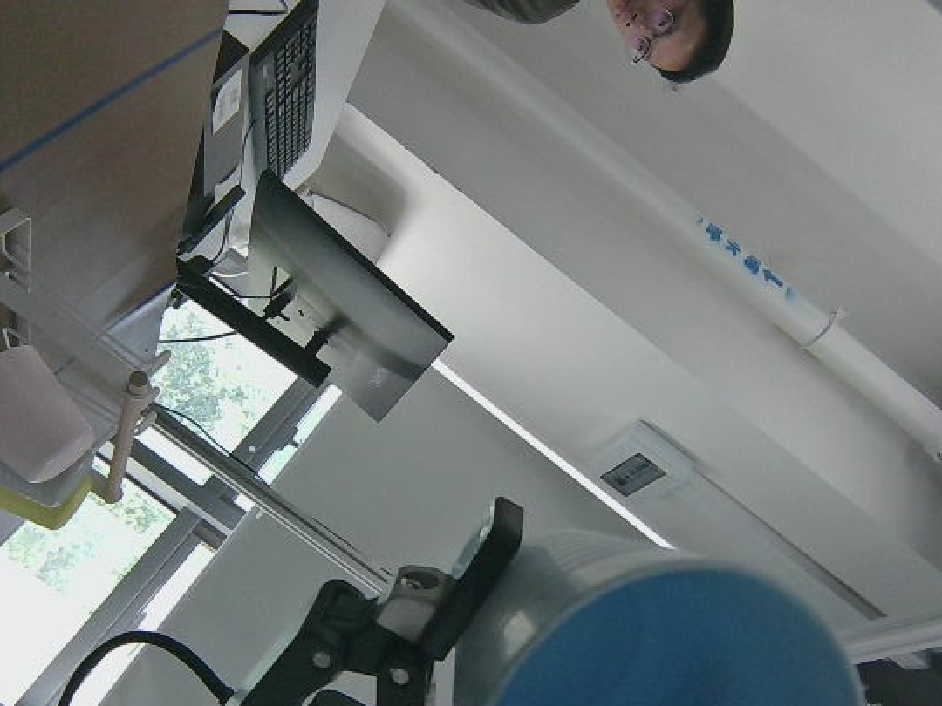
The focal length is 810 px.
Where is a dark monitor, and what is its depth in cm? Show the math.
Location: (335, 321)
Endpoints: (249, 251), (405, 391)
Span in pixels = sqrt((405 - 249)^2 + (391 - 251)^2) = 210 px
True span ≈ 31.2 cm
Depth = focal length * true span / span in pixels = 810 * 31.2 / 210 = 120.3 cm
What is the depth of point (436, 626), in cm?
29.8
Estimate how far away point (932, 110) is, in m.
2.271
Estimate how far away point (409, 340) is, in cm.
108.9
